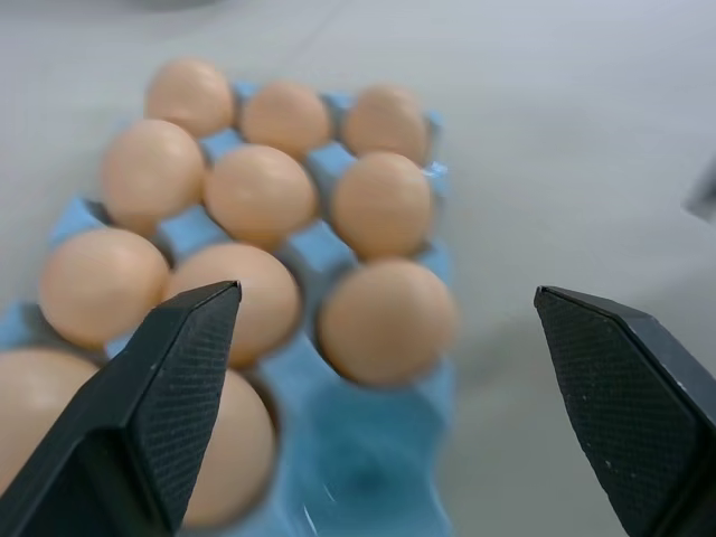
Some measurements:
Could you estimate how far the point at x=305, y=131 is from the camera? Use cm. Answer: 19.4
Find the distance between the point at x=379, y=314 and the camera. Use cm. Answer: 13.5
Between the point at x=379, y=314 and the point at x=190, y=267, how far is it? Use cm. Answer: 6.2
How far is the point at x=187, y=309 from where the picture was taken? Use cm. Answer: 7.6
From the camera's point of view, is the point at x=424, y=218 or the point at x=190, y=267 farther away? Answer: point at x=424, y=218
What distance separates the point at x=197, y=421 from the camera? Use cm. Answer: 7.5
Quick check: how far is the point at x=187, y=309 from the point at x=424, y=218? Use cm. Answer: 10.8
